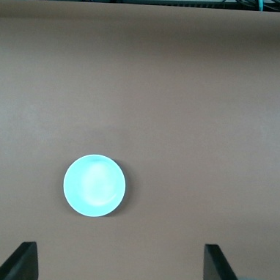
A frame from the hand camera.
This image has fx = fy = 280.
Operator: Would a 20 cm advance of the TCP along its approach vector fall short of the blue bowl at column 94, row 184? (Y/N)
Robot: Y
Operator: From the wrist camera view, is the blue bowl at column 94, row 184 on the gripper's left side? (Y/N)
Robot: Y
